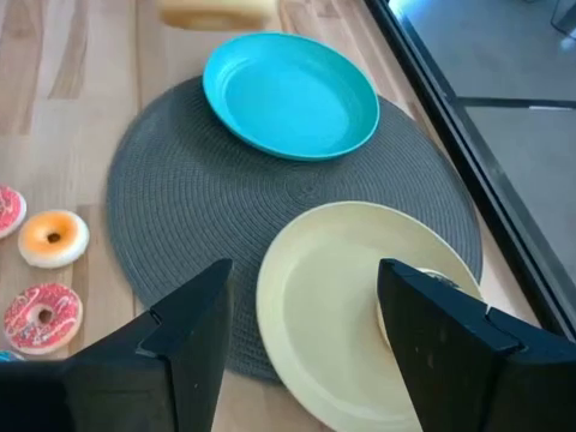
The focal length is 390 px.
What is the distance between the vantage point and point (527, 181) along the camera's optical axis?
187.3 cm

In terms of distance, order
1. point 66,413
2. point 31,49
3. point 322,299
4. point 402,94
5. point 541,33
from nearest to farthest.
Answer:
1. point 66,413
2. point 322,299
3. point 31,49
4. point 402,94
5. point 541,33

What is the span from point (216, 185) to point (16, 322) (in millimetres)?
190

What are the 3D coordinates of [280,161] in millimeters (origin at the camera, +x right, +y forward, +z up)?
(-8, 402, 56)

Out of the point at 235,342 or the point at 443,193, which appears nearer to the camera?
the point at 235,342

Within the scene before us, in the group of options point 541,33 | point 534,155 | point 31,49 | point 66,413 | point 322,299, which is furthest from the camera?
point 541,33

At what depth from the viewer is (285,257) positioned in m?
0.33

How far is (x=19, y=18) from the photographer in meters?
0.43

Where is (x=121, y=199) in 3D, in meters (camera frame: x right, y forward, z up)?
(-0.145, 0.337, 0.014)

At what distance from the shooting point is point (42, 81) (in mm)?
389

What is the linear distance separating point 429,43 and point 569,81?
0.96m

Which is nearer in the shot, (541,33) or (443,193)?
(443,193)

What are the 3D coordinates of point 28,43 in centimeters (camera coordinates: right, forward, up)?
(-28.1, 41.1, 18.6)

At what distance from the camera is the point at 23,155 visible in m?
0.34

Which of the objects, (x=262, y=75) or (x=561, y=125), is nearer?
(x=262, y=75)

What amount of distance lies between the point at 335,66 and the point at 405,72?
12.1 cm

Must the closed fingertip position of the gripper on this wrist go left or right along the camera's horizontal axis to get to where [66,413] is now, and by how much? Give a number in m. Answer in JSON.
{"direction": "left", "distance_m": 0.028}

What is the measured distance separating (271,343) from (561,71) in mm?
3025

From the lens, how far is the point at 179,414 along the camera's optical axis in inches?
2.58

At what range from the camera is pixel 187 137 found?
0.39m

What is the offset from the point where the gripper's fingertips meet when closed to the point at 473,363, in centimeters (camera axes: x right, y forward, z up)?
(2.6, -3.9, -0.8)

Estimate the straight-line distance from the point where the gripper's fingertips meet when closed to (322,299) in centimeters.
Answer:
22.3

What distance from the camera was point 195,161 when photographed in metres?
0.38

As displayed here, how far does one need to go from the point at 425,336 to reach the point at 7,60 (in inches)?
18.91

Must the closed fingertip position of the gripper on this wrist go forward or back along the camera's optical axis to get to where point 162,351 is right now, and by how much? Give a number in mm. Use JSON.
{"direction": "back", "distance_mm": 50}

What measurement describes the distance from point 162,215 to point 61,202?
84 millimetres

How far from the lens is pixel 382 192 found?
0.41 m
